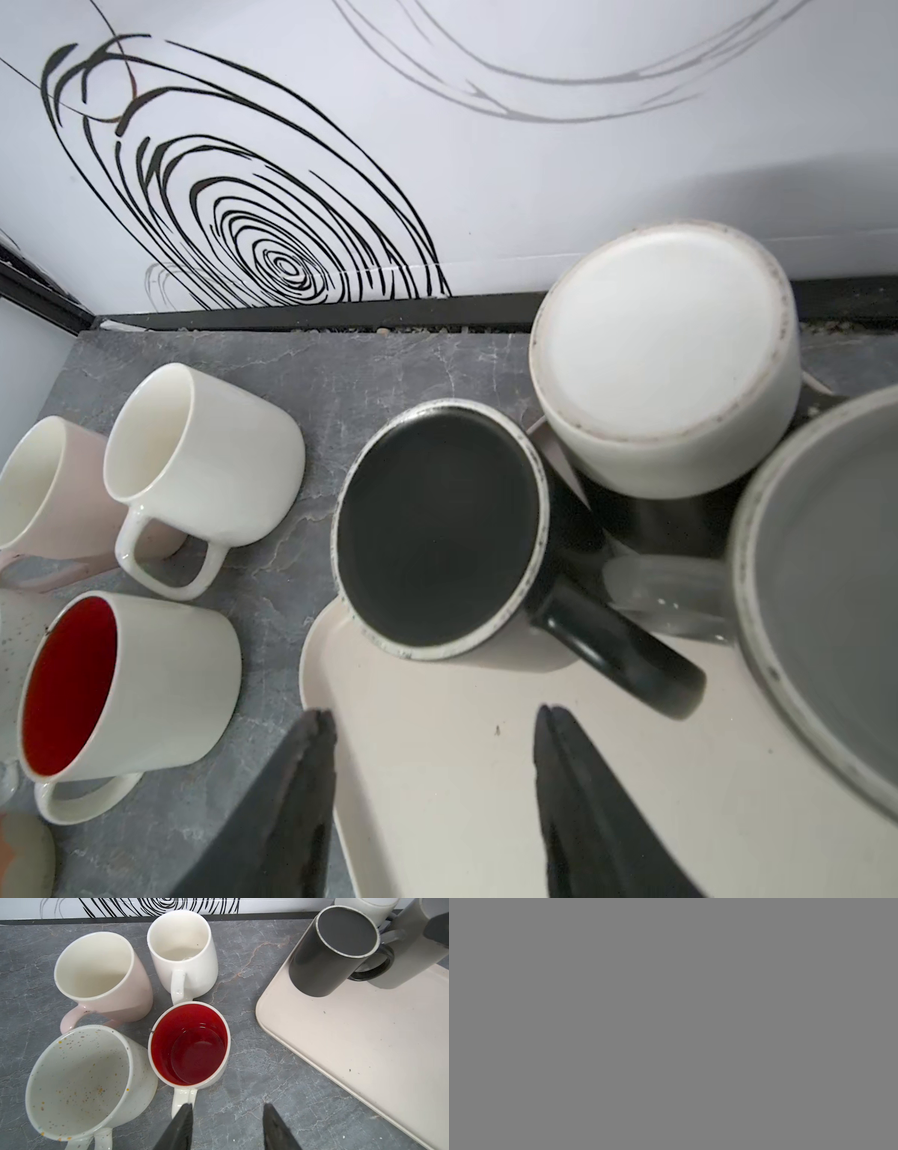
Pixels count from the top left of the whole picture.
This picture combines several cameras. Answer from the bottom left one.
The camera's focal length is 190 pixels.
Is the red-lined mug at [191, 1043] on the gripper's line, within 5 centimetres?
nope
